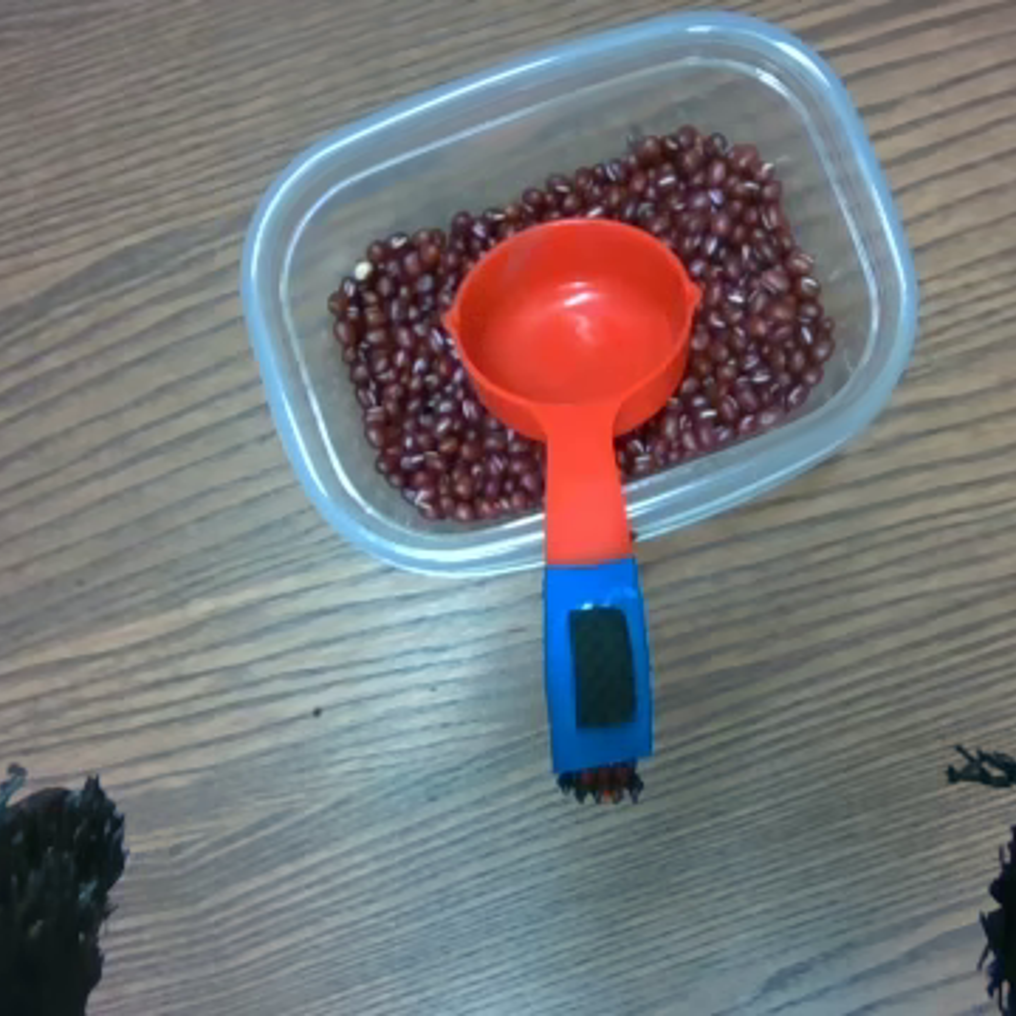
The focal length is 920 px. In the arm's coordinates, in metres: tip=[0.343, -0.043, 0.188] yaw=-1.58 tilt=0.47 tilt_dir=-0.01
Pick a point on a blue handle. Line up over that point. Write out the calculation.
Blue handle: pixel (596, 644)
Spot straight below the gripper: (571, 685)
Offset right in the image ≈ 0.006 m
Offset up in the image ≈ 0.008 m
Image right, in the arm's axes = (cos(yaw), sin(yaw)) = (cos(-1.58), sin(-1.58)) = (-0.009, -1.000)
Image up, in the arm's axes = (-sin(yaw), cos(yaw)) = (1.000, -0.009)
Move = offset right * image right + offset up * image up = 0.006 * (-0.009, -1.000) + 0.008 * (1.000, -0.009) = (0.008, -0.006) m
Goal = tip + move = (0.343, -0.043) + (0.008, -0.006) = (0.351, -0.049) m
Distance to move = sqrt(0.008^2 + (-0.006)^2) = 0.010 m
Lined up before the move (within 0.02 m)? 0.010 < 0.02, so yes
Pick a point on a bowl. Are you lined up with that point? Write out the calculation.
Bowl: pixel (718, 71)
Spot straight below the gripper: (571, 685)
Offset right in the image ≈ 0.038 m
Offset up in the image ≈ 0.151 m
Image right, in the arm's axes = (cos(yaw), sin(yaw)) = (cos(-1.58), sin(-1.58)) = (-0.009, -1.000)
Image up, in the arm's axes = (-sin(yaw), cos(yaw)) = (1.000, -0.009)
Move = offset right * image right + offset up * image up = 0.038 * (-0.009, -1.000) + 0.151 * (1.000, -0.009) = (0.151, -0.039) m
Goal = tip + move = (0.343, -0.043) + (0.151, -0.039) = (0.494, -0.082) m
Distance to move = sqrt(0.151^2 + (-0.039)^2) = 0.156 m
Lined up (within 0.02 m)? 0.156 >= 0.02, so no
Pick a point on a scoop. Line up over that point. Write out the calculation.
Scoop: pixel (571, 309)
Spot straight below the gripper: (571, 685)
Offset right in the image ≈ 0.000 m
Offset up in the image ≈ 0.098 m
Image right, in the arm's axes = (cos(yaw), sin(yaw)) = (cos(-1.58), sin(-1.58)) = (-0.009, -1.000)
Image up, in the arm's axes = (-sin(yaw), cos(yaw)) = (1.000, -0.009)
Move = offset right * image right + offset up * image up = 0.000 * (-0.009, -1.000) + 0.098 * (1.000, -0.009) = (0.098, -0.001) m
Goal = tip + move = (0.343, -0.043) + (0.098, -0.001) = (0.441, -0.044) m
Distance to move = sqrt(0.098^2 + (-0.001)^2) = 0.098 m
Lined up before the move (within 0.02 m)? 0.098 >= 0.02, so no
